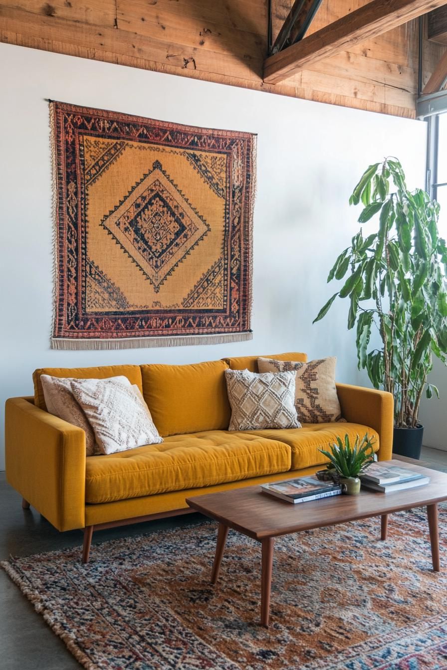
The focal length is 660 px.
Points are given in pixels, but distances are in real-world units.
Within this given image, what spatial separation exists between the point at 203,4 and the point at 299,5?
702mm

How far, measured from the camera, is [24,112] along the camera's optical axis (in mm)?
3945

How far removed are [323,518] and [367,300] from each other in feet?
11.1

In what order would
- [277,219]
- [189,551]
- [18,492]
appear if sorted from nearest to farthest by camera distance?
[189,551], [18,492], [277,219]

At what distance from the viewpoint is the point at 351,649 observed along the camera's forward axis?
83.8 inches

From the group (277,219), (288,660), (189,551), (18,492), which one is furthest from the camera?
(277,219)

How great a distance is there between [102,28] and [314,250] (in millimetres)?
2201

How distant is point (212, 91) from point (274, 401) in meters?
2.27

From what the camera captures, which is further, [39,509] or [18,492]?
[18,492]

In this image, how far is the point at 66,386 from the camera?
3.25 meters

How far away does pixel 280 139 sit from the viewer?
4969 mm

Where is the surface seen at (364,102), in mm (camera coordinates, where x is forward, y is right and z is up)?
(5398, 1154, 1902)

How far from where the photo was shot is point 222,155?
4.68m

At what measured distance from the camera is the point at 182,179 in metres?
4.51

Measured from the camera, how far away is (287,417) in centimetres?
383

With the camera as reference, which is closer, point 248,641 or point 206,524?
point 248,641

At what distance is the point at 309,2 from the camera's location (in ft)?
15.3

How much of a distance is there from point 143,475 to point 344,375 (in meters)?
2.86

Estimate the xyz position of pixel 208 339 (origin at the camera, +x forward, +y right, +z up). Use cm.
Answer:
(470, -11, -3)

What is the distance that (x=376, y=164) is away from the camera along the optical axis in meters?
4.74

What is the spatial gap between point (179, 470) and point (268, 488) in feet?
1.86

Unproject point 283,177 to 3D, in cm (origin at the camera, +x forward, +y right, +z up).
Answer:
(501, 45, 120)
